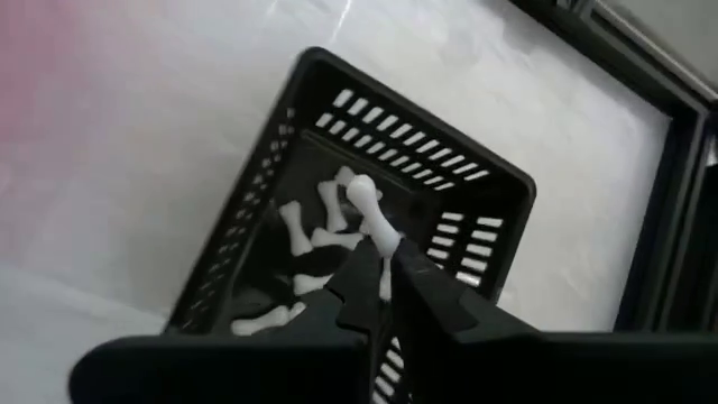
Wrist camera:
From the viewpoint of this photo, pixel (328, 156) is 7.2 in away.
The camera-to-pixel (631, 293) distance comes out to 9.7 in.
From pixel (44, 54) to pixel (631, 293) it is 13.9 in.
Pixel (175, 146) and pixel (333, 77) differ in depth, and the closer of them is pixel (333, 77).
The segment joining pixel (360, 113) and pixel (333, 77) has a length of 0.8 in.
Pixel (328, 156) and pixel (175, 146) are 2.8 in apart.
